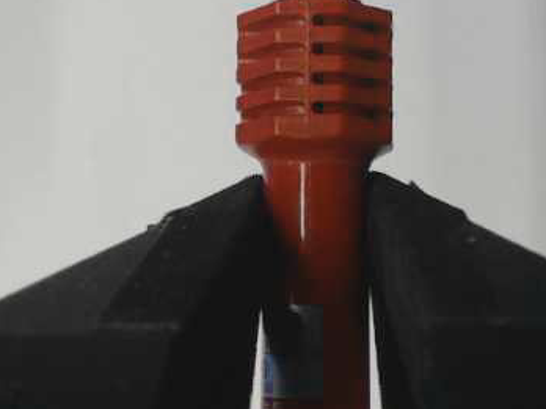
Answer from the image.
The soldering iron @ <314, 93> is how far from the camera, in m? Approx. 0.147m.
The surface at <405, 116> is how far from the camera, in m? Approx. 0.303m.
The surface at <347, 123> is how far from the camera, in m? Approx. 0.146m.
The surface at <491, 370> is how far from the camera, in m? Approx. 0.077m.
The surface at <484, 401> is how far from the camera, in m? Approx. 0.074m.
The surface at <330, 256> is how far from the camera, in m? Approx. 0.148m.
